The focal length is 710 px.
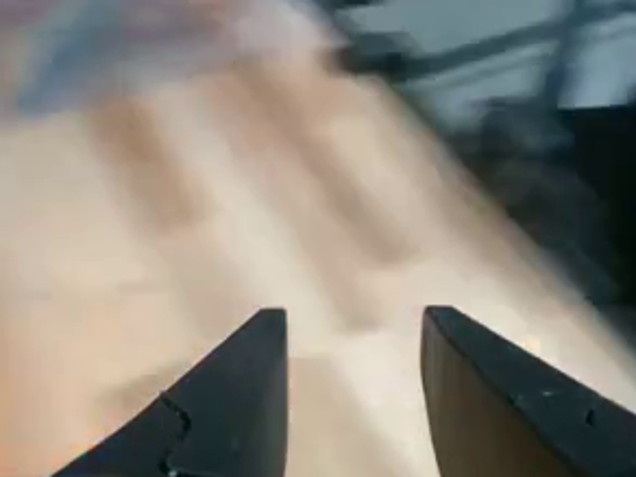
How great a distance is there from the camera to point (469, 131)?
0.405 meters

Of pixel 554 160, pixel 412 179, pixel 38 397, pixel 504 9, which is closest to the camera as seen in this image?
pixel 38 397

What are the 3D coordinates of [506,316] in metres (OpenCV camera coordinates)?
(0.096, 0.040, 0.364)

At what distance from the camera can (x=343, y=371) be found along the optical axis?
1.113 feet

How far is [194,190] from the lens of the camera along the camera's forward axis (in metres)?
0.405

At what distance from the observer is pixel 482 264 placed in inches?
15.09

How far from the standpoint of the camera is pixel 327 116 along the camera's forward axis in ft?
1.477

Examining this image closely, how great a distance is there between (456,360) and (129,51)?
385 mm

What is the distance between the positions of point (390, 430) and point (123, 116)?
25.4 centimetres

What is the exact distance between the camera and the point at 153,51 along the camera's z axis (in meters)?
0.436

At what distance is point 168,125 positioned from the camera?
436 millimetres

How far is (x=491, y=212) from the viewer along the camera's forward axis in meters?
0.407

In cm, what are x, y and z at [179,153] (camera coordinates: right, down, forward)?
(-8.3, -5.1, 42.2)

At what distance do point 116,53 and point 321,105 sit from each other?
0.132 metres

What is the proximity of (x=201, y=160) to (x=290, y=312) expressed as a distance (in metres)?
0.119

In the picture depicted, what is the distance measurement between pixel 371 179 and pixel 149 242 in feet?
0.438

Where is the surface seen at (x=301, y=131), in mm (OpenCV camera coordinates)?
(-10, -67, 440)

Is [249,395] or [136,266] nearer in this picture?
[249,395]

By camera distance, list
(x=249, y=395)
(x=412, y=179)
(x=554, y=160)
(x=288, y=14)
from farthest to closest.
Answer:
(x=288, y=14) > (x=412, y=179) > (x=554, y=160) > (x=249, y=395)

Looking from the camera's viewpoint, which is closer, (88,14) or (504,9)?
(88,14)

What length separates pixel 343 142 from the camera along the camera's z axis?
0.435m

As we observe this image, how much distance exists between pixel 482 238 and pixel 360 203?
71mm

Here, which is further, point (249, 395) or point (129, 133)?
point (129, 133)
